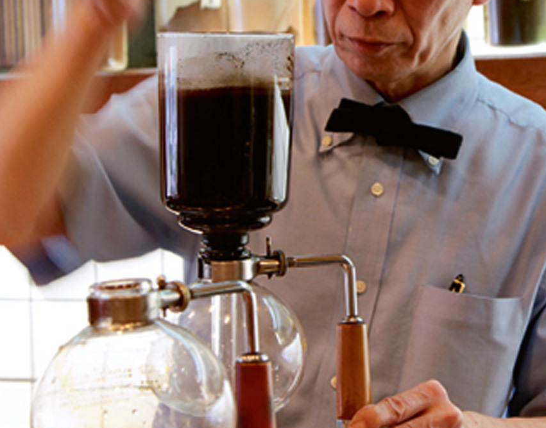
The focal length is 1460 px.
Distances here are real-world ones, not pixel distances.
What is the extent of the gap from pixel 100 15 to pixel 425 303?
0.59 m

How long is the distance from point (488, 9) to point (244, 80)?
1298 mm

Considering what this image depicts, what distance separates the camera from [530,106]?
187 centimetres

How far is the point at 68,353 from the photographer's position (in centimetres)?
89

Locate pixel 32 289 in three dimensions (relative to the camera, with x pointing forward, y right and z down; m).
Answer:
(3.15, -0.51, 0.16)

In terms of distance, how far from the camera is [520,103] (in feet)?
6.12

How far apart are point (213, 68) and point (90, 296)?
0.95ft

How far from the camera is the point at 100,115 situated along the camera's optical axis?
1728 mm

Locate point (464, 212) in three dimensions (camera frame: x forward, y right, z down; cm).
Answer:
(173, 23, 0)

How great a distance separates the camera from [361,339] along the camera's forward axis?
1.24 meters

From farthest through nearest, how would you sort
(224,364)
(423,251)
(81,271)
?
1. (81,271)
2. (423,251)
3. (224,364)

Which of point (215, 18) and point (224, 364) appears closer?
point (224, 364)

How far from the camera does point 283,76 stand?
1.16 meters

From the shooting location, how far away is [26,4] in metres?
2.83

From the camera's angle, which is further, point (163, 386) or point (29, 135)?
point (29, 135)

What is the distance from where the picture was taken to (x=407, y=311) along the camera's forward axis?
5.56ft

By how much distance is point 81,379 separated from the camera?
873 mm

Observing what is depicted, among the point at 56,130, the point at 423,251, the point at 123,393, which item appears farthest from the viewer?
the point at 423,251

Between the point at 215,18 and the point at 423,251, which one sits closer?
the point at 423,251

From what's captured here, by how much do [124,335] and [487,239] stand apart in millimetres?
898

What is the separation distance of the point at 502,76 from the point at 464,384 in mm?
739

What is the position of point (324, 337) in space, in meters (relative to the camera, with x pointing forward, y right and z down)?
(1.68, 0.06, 0.14)

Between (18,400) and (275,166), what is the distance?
7.06ft
